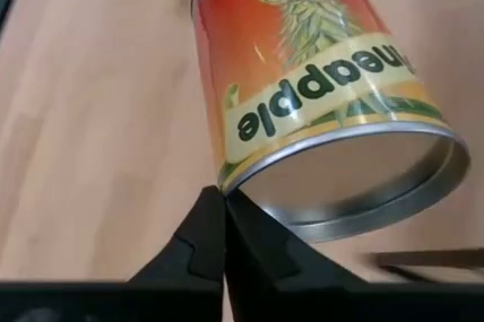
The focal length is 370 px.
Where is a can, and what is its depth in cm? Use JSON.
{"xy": [368, 131], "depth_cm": 8.3}
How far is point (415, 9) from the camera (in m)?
0.388
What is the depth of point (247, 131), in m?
0.096
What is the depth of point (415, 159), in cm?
11.6
